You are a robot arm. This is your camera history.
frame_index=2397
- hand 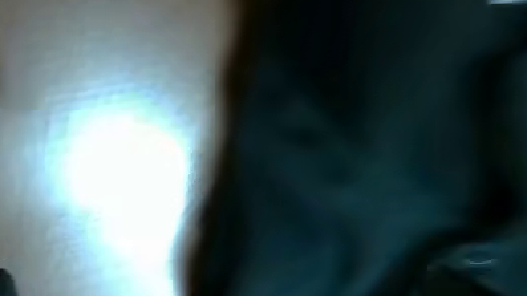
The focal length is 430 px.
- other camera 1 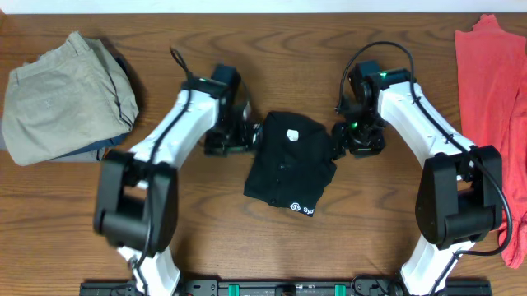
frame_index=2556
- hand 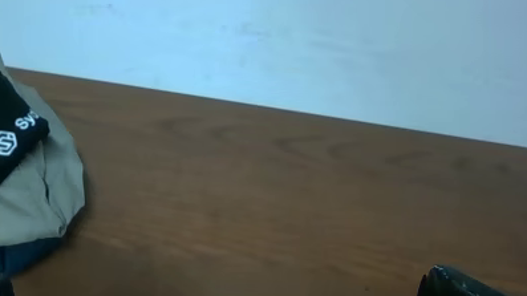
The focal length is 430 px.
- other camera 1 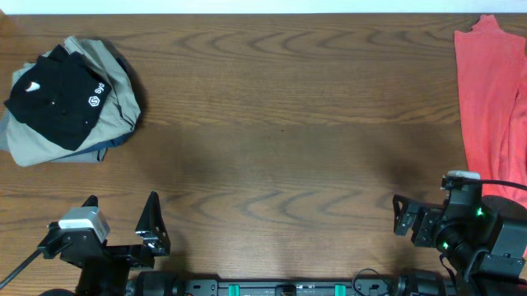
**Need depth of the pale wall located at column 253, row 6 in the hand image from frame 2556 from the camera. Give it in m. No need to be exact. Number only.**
0.68

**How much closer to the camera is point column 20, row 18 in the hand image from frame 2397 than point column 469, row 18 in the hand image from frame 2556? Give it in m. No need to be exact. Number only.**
0.61

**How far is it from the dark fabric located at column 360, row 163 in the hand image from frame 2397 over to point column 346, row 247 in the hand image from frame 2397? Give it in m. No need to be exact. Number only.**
0.04

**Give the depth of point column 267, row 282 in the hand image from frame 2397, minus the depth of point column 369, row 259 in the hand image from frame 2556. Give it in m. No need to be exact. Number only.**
-0.41

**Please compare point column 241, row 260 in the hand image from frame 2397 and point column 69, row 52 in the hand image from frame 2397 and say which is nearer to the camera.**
point column 69, row 52 in the hand image from frame 2397

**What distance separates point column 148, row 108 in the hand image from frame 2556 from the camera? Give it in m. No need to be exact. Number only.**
0.72

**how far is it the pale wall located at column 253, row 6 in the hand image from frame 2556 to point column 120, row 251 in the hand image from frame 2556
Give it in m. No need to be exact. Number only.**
0.42

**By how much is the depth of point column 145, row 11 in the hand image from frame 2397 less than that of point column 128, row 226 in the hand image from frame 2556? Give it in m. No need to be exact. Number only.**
0.41

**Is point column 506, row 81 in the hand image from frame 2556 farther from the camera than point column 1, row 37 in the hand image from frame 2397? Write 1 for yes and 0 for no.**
1

